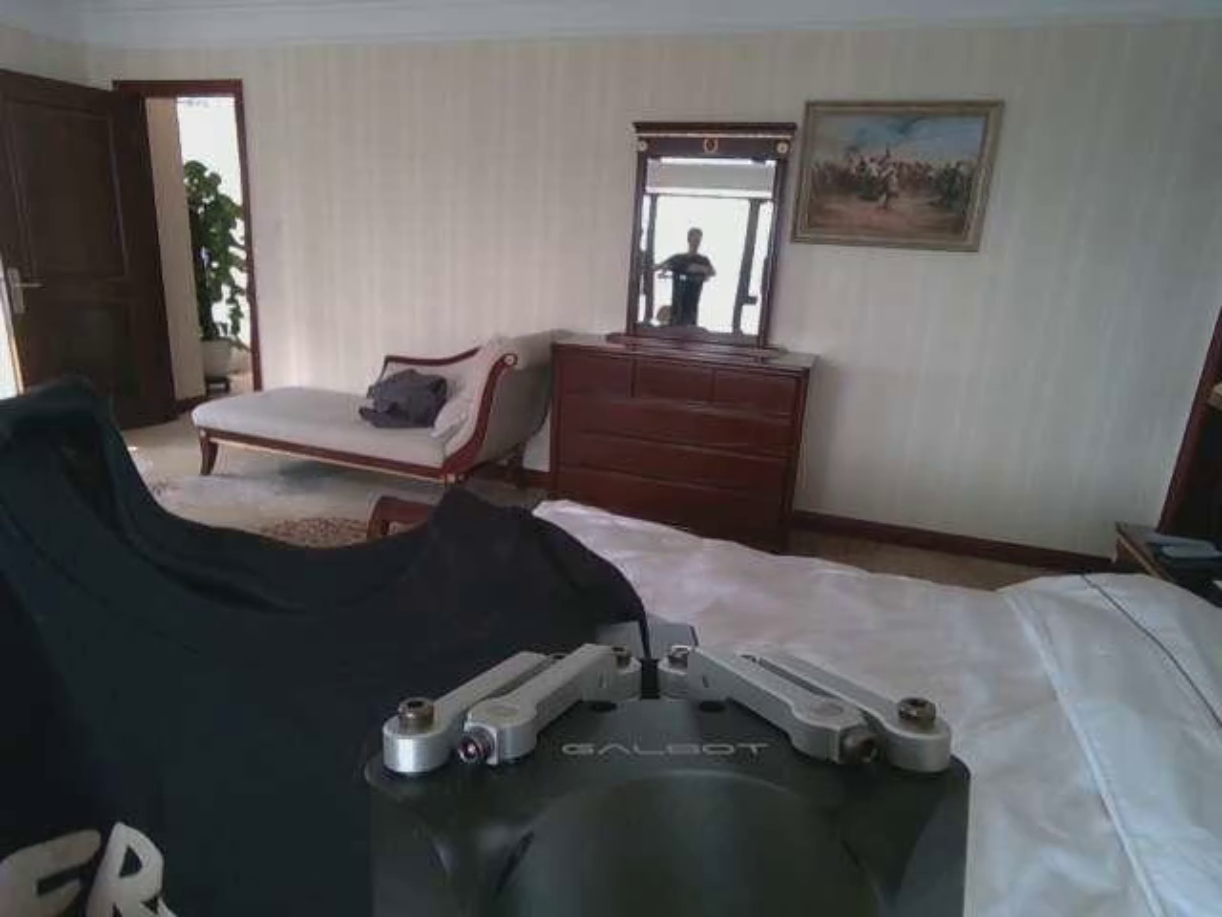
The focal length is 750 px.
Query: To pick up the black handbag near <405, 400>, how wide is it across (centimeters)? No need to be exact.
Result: 29 centimeters
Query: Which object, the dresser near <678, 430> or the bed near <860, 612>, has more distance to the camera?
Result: the dresser
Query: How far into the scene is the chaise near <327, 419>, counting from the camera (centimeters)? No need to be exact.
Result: 380 centimeters
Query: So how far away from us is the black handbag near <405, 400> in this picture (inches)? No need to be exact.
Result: 146 inches
